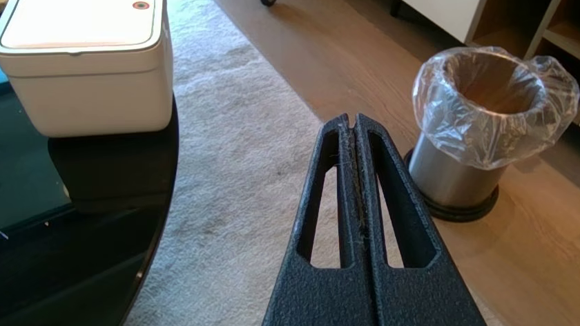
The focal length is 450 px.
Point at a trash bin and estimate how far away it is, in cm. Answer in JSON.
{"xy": [476, 125], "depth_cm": 77.1}
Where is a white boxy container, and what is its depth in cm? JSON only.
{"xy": [81, 39], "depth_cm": 41.5}
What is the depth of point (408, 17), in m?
1.578
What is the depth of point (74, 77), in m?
0.422
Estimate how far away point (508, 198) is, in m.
1.048
